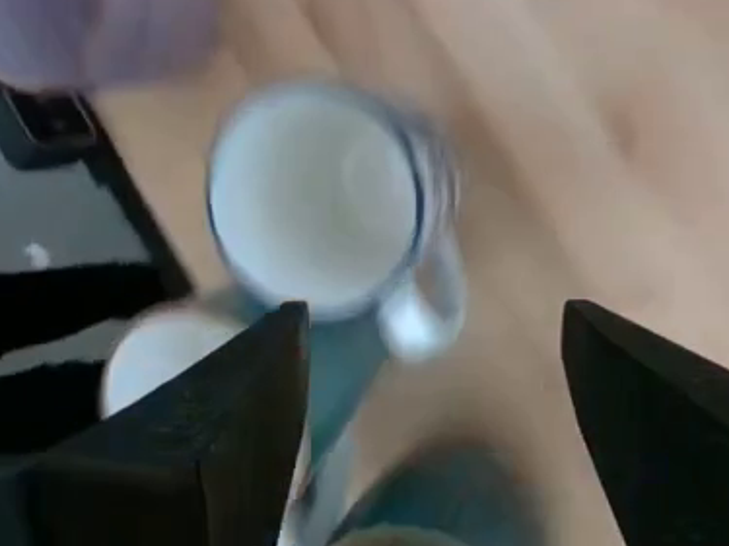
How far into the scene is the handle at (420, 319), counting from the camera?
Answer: 22.1 cm.
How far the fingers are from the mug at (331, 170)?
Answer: 11.5 cm.
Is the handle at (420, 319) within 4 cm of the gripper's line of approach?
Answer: No.
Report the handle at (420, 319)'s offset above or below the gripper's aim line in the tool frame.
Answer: Down: 5.6 cm.
